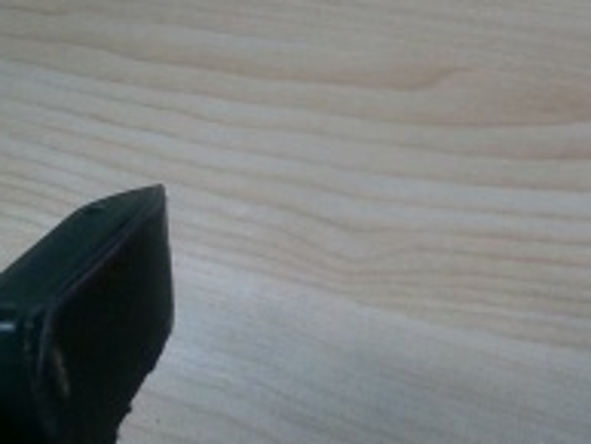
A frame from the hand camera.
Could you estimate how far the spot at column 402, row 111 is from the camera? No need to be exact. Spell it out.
seven inches
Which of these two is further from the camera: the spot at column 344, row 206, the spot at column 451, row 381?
the spot at column 344, row 206
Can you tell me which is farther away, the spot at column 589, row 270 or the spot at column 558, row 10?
the spot at column 558, row 10
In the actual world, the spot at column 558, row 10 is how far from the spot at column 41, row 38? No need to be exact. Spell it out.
seven inches
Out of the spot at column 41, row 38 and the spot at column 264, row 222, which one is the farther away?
the spot at column 41, row 38
